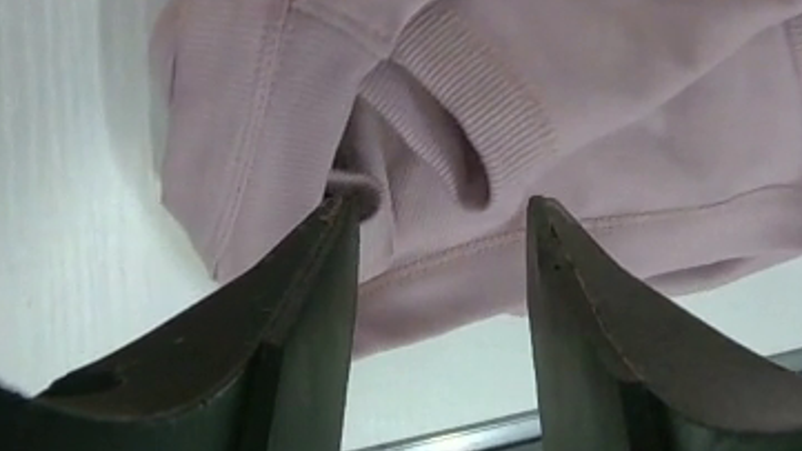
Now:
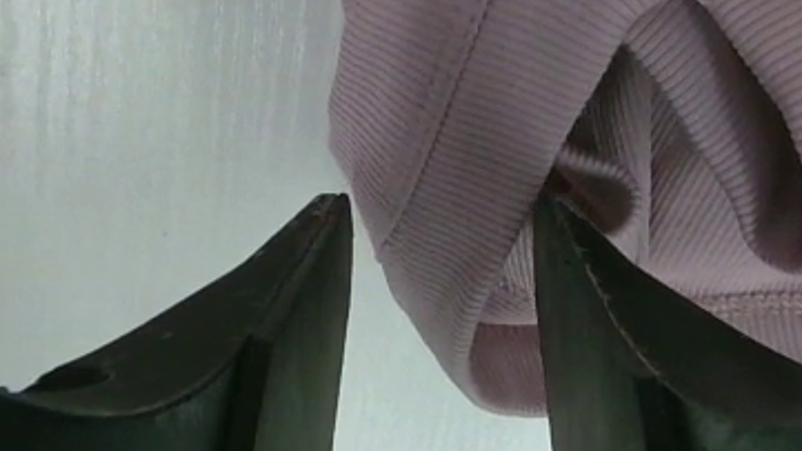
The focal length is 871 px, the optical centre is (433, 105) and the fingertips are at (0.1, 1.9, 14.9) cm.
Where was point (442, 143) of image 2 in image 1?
[252, 184]
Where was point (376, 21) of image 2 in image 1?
[196, 111]
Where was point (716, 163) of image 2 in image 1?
[426, 158]
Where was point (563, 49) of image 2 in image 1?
[322, 106]
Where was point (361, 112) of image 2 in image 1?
[193, 173]
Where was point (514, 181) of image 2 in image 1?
[302, 200]
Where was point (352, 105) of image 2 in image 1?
[185, 169]
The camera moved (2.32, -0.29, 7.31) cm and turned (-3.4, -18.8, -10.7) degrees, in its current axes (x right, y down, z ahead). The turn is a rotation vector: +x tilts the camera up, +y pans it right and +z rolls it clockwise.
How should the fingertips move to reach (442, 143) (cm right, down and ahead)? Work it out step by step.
Same point in image 1: (252, 184)
Lens distortion: small
Corrected for the turn = (252, 184) rotated by (3.4, 18.8, 10.7) degrees = (533, 123)
Parallax in x = 533 − 442 = 91 px
Pixels from centre = 533 − 433 = 100 px
Depth = (focal length × move right − pixels from centre × move ahead) ÷ parallax = (871 × 2.32 − 100 × 7.31) ÷ 91 = (2020.72 − 731) ÷ 91 = 1289.72 ÷ 91 = 14.2 cm
Right of the camera = (x − centre x) × depth ÷ focal length = (442 − 433) × 14.2 ÷ 871 = 0.1 cm
Down from the camera = (y − centre y) × depth ÷ focal length = (143 − 105) × 14.2 ÷ 871 = 0.6 cm
From the fingertips = (right, down, depth) − fingertips = (0.1, 0.6, 14.2) − (0.1, 1.9, 14.9) = (0.0, -1.3, -0.7) cm
Would the fingertips close on that exact spot? maybe
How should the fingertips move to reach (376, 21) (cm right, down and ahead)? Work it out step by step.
Same point in image 1: (196, 111)
Lens distortion: small
Corrected for the turn = (196, 111) rotated by (3.4, 18.8, 10.7) degrees = (493, 43)
Parallax in x = 493 − 376 = 117 px
Pixels from centre = 493 − 433 = 60 px
Depth = (focal length × move right − pixels from centre × move ahead) ÷ parallax = (871 × 2.32 − 60 × 7.31) ÷ 117 = (2020.72 − 438.6) ÷ 117 = 1582.12 ÷ 117 = 13.5 cm
Right of the camera = (x − centre x) × depth ÷ focal length = (376 − 433) × 13.5 ÷ 871 = -0.9 cm
Down from the camera = (y − centre y) × depth ÷ focal length = (21 − 105) × 13.5 ÷ 871 = -1.3 cm
From the fingertips = (right, down, depth) − fingertips = (-0.9, -1.3, 13.5) − (0.1, 1.9, 14.9) = (-1.0, -3.2, -1.4) cm
Would the fingertips close on that exact spot? no
